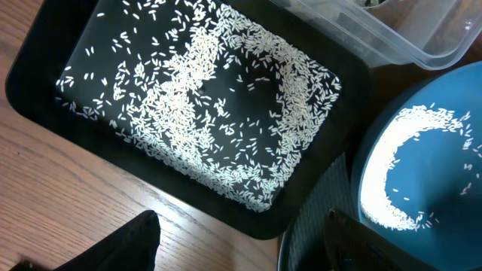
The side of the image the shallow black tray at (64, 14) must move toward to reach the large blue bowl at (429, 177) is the right.
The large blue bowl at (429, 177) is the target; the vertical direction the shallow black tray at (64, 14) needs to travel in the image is down.
